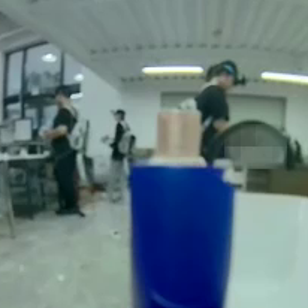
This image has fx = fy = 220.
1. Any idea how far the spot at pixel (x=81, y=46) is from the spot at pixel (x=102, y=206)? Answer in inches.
It's about 114.2 inches.
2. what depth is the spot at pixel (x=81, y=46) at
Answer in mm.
Roughly 4019 millimeters.
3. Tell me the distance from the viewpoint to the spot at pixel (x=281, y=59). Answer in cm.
Estimated at 394.4 centimeters.
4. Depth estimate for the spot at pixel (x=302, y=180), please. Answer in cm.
Roughly 161.9 centimeters.
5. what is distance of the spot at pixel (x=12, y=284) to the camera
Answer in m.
That's 1.085 meters.
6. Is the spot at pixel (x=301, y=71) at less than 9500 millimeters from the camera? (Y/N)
Y
